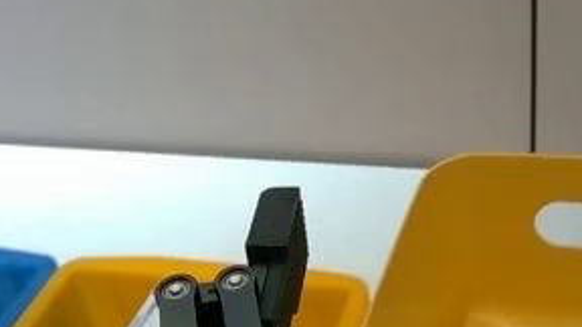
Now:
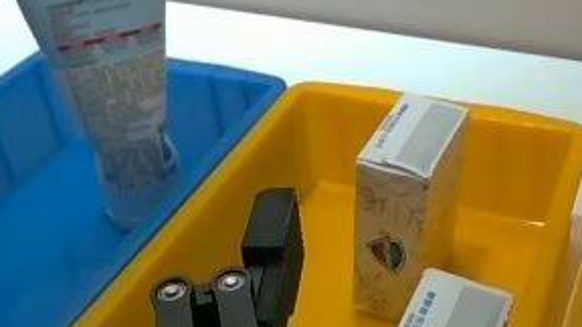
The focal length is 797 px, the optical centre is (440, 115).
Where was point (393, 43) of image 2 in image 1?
[203, 170]
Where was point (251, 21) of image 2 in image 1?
[56, 159]
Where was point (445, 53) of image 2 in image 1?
[257, 176]
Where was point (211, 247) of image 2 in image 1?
out of view
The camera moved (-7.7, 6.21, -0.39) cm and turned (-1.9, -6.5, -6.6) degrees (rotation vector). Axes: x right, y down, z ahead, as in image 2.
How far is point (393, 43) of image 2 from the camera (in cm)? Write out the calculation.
Same point in image 1: (203, 170)
Lens distortion: small
Without the rotation = (203, 170) rotated by (1.9, 6.5, 6.6) degrees = (296, 121)
Shift in x = 296 - 393 = -97 px
Pixels from centre = 296 - 440 = -144 px
Depth = (focal length × move right - pixels from centre × move ahead) / shift = (797 × (-7.7) - (-144) × (-0.39)) / (-97) = (-6136.9 - 56.16) / (-97) = -6193.06 / (-97) = 63.8 cm
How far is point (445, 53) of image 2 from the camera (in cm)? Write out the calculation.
Same point in image 1: (257, 176)
Lens distortion: small
Without the rotation = (257, 176) rotated by (1.9, 6.5, 6.6) degrees = (346, 133)
Shift in x = 346 - 445 = -99 px
Pixels from centre = 346 - 440 = -94 px
Depth = (focal length × move right - pixels from centre × move ahead) / shift = (797 × (-7.7) - (-94) × (-0.39)) / (-99) = (-6136.9 - 36.66) / (-99) = -6173.56 / (-99) = 62.4 cm
